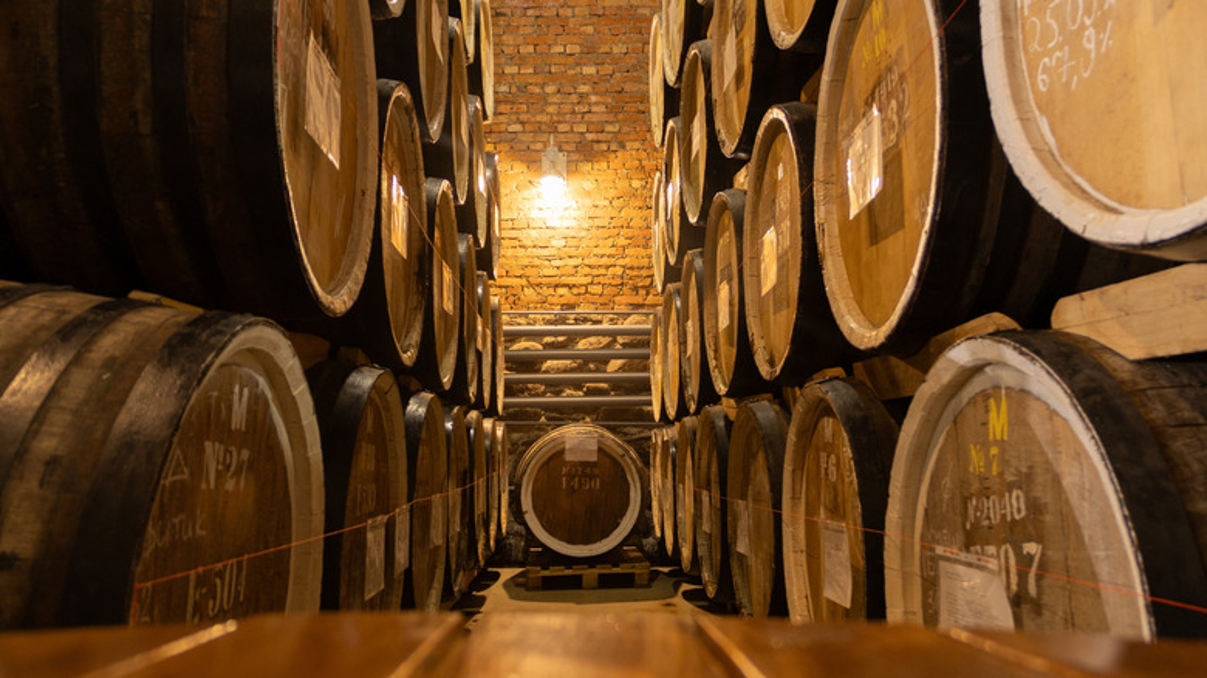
Of the wooden barrel rim at (785, 253) and the white paper label on barrel at (322, 102), the camera is closer to the white paper label on barrel.
The longest visible dimension of the white paper label on barrel at (322, 102) is 0.3 metres.
The range from the camera to the wooden barrel at (395, 242) is 2.4 metres.
Based on the photo, the length of the wooden barrel rim at (785, 253) is estimated at 0.7 metres.
